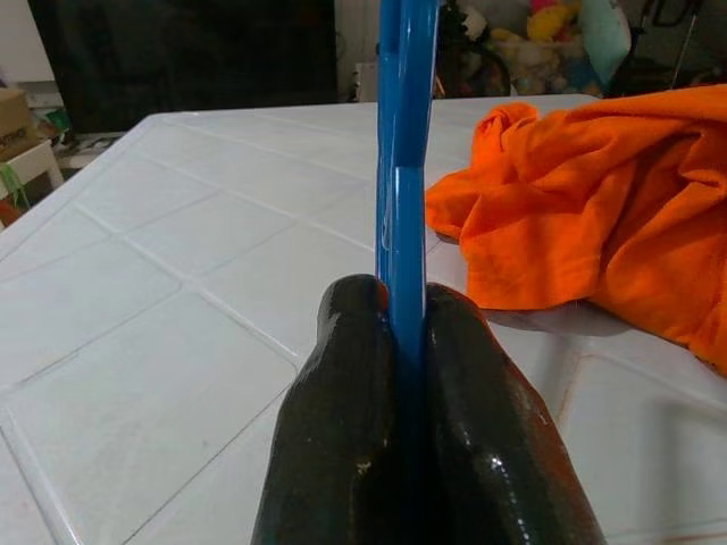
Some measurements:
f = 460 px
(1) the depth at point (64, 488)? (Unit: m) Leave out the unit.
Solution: 0.172
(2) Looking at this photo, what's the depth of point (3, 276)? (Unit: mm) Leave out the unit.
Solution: 302
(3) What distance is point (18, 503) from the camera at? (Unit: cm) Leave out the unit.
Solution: 16.7
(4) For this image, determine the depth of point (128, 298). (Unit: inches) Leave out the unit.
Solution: 11.0
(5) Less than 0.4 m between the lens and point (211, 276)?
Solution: Yes
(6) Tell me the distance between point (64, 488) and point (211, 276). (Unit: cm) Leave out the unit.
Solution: 15.2
